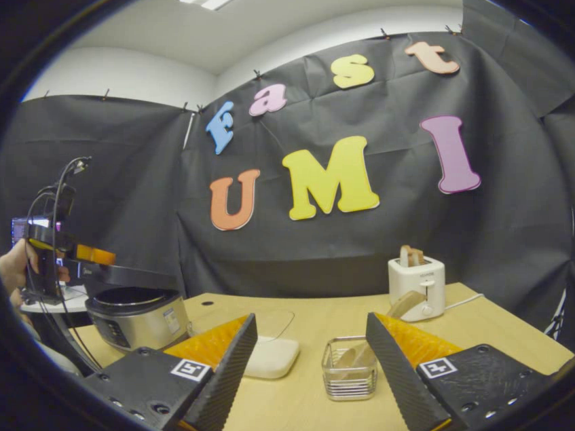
How much farther the white toaster at pixel column 415, row 280 is than the cooker at pixel column 136, row 318 from the camera: four inches.
The camera sees the rice box at pixel column 271, row 357 at a depth of thirteen inches.
In the real scene, the rice box at pixel column 271, row 357 and the white toaster at pixel column 415, row 280 are separated by fourteen inches, point to point.
In the depth comparison of the spot at column 223, row 212 and the spot at column 201, row 379, the closer one is the spot at column 201, row 379.
A string stretched from the spot at column 241, row 252 to the cooker at pixel column 136, row 318 would measure twenty-six inches.
Seen from the camera, the spot at column 216, row 159 lies at a depth of forty-six inches.
In this image, the depth of the spot at column 485, row 201 is roughly twenty inches.
